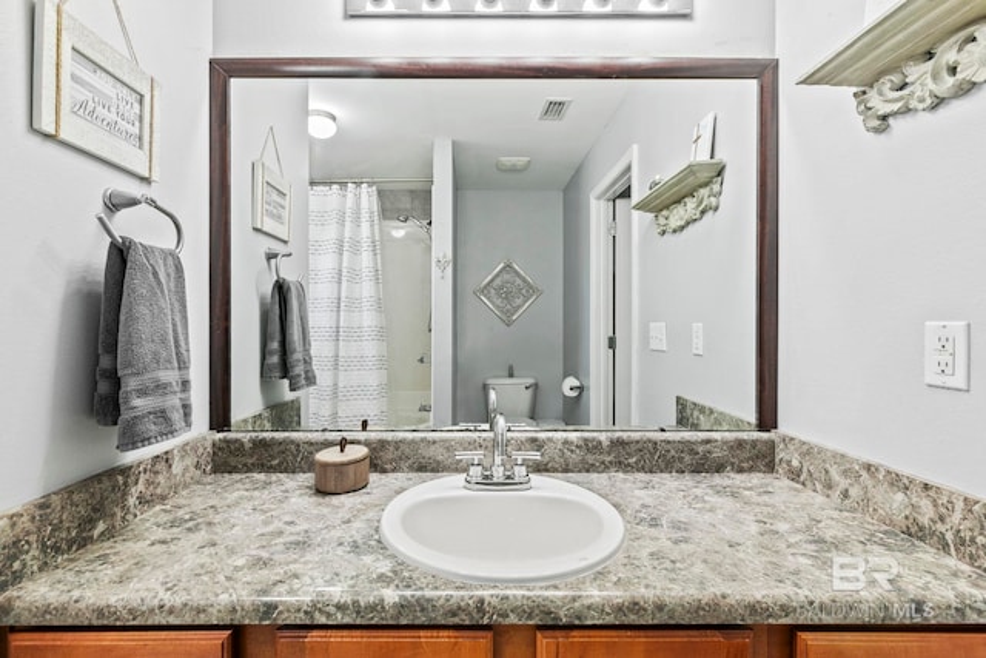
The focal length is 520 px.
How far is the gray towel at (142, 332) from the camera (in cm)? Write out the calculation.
Opposite edges: (130, 238), (129, 452)
True span ≈ 37.3 cm
Apparent span = √((130 - 129)² + (452 - 238)²) = 214 px
Depth = focal length × true span / apparent span = 520 × 37.3 / 214 = 90.6 cm
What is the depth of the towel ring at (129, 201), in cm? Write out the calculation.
Opposite edges: (95, 214), (183, 231)
True span ≈ 16.6 cm
Apparent span = √((183 - 95)² + (231 - 214)²) = 90 px
Depth = focal length × true span / apparent span = 520 × 16.6 / 90 = 95.9 cm
